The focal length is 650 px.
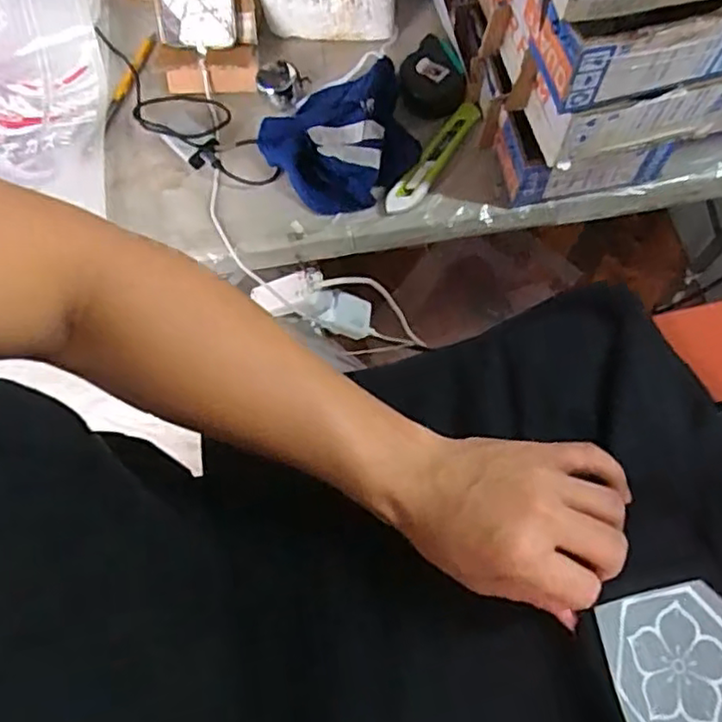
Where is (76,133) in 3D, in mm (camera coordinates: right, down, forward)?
(-311, -250, 718)

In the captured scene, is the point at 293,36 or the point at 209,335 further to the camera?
the point at 293,36

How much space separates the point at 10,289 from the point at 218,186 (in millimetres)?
441

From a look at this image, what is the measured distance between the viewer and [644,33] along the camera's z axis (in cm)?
41.4

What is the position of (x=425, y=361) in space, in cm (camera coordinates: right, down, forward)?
(4.9, 0.0, 48.7)

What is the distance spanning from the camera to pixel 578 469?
368 millimetres

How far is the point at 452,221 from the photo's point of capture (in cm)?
65.9

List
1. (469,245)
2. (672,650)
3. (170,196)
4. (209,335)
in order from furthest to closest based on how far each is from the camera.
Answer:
1. (469,245)
2. (170,196)
3. (672,650)
4. (209,335)

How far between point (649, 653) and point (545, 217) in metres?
0.427

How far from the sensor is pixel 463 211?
65.8 centimetres

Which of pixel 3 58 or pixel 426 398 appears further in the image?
pixel 3 58

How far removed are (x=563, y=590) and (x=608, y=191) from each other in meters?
0.446

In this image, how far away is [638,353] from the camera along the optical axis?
43.7 cm

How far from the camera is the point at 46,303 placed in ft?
0.957

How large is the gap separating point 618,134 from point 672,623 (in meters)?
0.375

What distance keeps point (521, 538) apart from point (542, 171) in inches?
14.75

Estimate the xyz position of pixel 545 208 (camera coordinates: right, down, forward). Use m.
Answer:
(0.192, -0.158, 0.652)

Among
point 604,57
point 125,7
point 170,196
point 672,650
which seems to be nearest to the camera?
point 672,650

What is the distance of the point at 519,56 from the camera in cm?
56.1

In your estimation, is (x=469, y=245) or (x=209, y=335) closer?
(x=209, y=335)

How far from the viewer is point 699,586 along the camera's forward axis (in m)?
0.388

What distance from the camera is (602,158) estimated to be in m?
0.569
